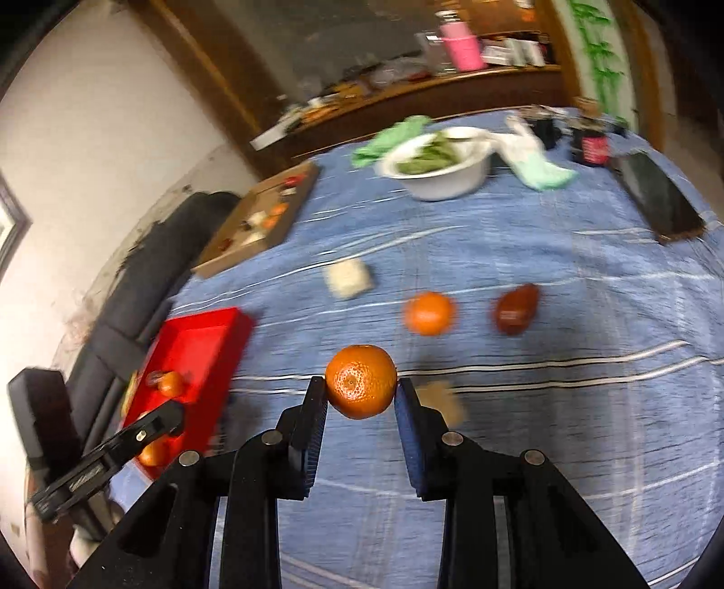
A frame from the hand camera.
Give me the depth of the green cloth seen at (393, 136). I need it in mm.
The distance from the camera to the green cloth seen at (393, 136) comes out to 460 mm.
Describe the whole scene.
A black two-fingered gripper holds an orange fruit above a table covered with a blue cloth with pale lines. On the table are another orange fruit, a dark red item, pale blocks, a red box with orange fruit in it, a shallow tray, a white bowl with something green inside, and a dark flat object. Behind the table are a dark padded seat and a cluttered wooden ledge with a pink container.
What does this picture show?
It shows a gripper holding an orange fruit over a blue-covered table with fruit, containers and other items on it.
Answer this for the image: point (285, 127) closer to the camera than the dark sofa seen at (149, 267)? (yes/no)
yes
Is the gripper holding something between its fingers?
Yes, there is a small orange fruit between the gripper's fingers.
